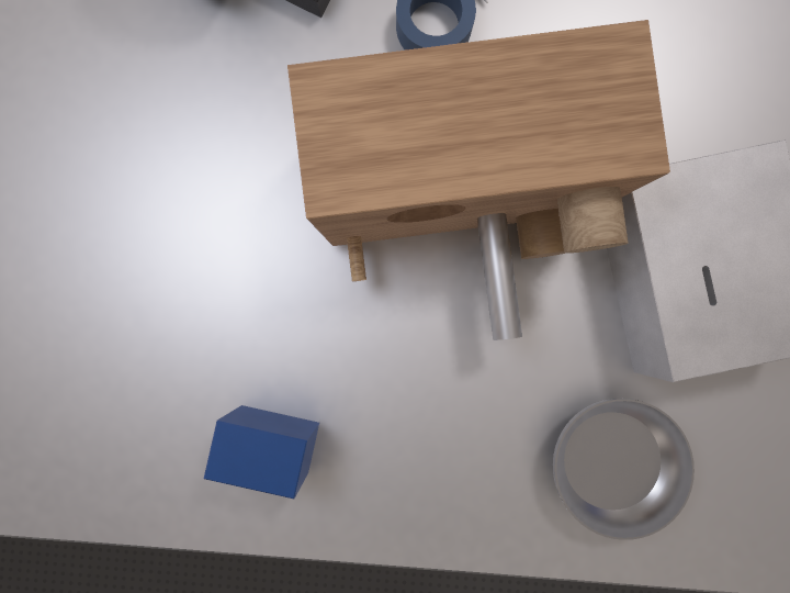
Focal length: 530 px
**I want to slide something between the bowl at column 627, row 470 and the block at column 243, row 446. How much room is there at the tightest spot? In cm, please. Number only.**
14.3

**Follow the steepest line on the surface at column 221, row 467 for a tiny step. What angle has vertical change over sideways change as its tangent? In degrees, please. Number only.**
0

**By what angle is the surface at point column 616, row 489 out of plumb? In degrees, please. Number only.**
90

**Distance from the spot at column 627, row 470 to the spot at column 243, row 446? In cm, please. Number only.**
23.2

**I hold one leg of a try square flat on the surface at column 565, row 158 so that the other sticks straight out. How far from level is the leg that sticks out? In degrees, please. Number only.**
90

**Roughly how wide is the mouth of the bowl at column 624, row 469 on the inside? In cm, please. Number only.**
8.0

